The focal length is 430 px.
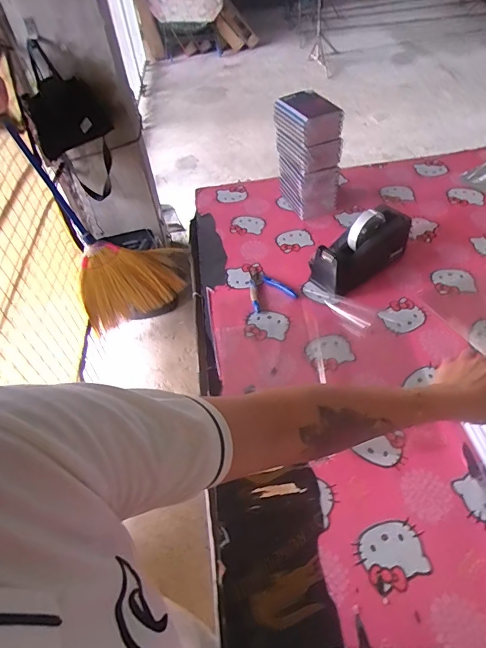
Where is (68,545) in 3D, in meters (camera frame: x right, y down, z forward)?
(-0.090, 0.114, 0.221)

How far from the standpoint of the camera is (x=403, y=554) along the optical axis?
53.0cm

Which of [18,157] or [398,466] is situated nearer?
[398,466]

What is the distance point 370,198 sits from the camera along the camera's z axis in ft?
3.504

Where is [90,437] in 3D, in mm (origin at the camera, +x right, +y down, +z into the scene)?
(-90, 67, 254)

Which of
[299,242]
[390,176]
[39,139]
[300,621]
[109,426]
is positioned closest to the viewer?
[109,426]

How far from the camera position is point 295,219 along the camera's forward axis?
104.1 centimetres

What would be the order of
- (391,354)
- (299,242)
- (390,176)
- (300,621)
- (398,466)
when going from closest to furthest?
1. (300,621)
2. (398,466)
3. (391,354)
4. (299,242)
5. (390,176)

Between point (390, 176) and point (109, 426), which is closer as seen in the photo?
point (109, 426)

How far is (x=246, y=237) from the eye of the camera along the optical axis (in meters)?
1.000

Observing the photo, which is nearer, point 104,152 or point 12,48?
point 12,48

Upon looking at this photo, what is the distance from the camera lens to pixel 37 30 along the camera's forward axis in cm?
139.5

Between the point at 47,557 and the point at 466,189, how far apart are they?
3.803 ft

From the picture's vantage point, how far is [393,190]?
1087mm

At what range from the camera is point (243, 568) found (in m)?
0.538

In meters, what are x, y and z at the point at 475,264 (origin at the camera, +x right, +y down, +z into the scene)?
(0.468, -0.119, 0.866)

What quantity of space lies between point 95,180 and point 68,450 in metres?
1.890

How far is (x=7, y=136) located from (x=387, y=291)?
125.7 centimetres

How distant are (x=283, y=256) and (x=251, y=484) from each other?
51.2 centimetres

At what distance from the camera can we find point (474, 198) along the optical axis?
1034 mm

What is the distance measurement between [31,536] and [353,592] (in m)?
0.436

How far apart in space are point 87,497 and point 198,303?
660mm

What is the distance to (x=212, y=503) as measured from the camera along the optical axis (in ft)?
1.923
